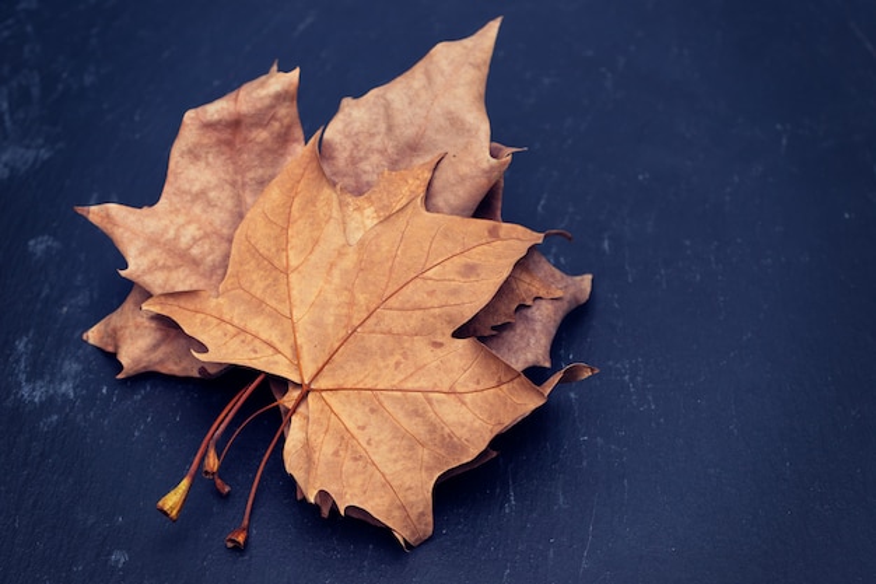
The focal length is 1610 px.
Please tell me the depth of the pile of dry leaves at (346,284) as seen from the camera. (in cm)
61.9 cm

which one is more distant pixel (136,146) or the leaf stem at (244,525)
pixel (136,146)

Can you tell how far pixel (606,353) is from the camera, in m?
0.679 m

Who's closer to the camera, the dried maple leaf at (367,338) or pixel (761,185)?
the dried maple leaf at (367,338)

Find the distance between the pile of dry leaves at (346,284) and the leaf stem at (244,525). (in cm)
10.2 cm

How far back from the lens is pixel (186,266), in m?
0.647 m

